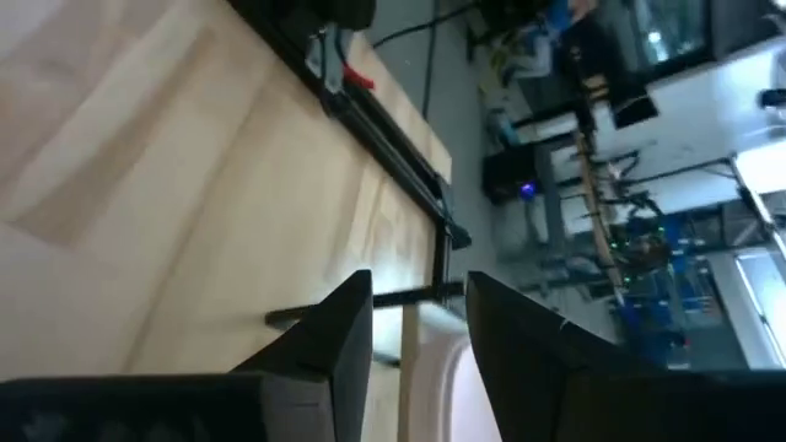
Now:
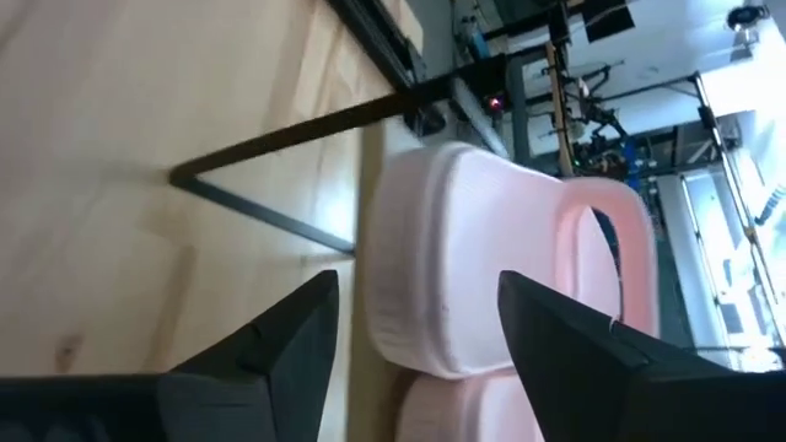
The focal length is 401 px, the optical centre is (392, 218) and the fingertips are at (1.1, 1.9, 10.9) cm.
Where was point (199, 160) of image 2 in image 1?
[286, 310]
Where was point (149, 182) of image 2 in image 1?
[251, 323]
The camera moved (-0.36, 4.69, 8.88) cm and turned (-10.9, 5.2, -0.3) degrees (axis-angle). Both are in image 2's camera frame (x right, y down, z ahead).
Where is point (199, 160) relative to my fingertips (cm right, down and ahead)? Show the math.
Same point in image 1: (286, 310)
Lens distortion: small
With the camera's turn undone = (286, 310) rotated by (10.9, -5.2, 0.3) degrees = (249, 233)
Parallax in y = 233 - 160 = 73 px
Pixels from centre = 233 - 218 = 15 px
Depth = (focal length * move down - pixels from centre * move ahead) / parallax = (401 * 4.69 - 15 * 8.88) / 73 = (1880.69 - 133.2) / 73 = 1747.49 / 73 = 23.9 cm
Right of the camera = (x - centre x) * depth / focal length = (199 - 392) * 23.9 / 401 = -11.5 cm
Down from the camera = (y - centre y) * depth / focal length = (160 - 218) * 23.9 / 401 = -3.5 cm
From the fingertips = (right, down, depth) - fingertips = (-11.5, -3.5, 23.9) - (1.1, 1.9, 10.9) = (-12.6, -5.4, 13.0) cm
Between the fingers? no
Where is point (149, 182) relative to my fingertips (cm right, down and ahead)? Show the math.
Same point in image 1: (251, 323)
Lens distortion: small
With the camera's turn undone = (251, 323) rotated by (10.9, -5.2, 0.3) degrees = (213, 246)
Parallax in x = 213 - 149 = 64 px
Pixels from centre = 213 - 392 = -179 px
Depth = (focal length * move right - pixels from centre * move ahead) / parallax = (401 * (-0.36) - (-179) * 8.88) / 64 = (-144.36 - (-1589.52)) / 64 = 1445.16 / 64 = 22.6 cm
Right of the camera: about -13.8 cm
Down from the camera: about -2.1 cm
From the fingertips = (right, down, depth) - fingertips = (-13.8, -2.1, 22.6) - (1.1, 1.9, 10.9) = (-14.9, -4.0, 11.7) cm
Between the fingers? no
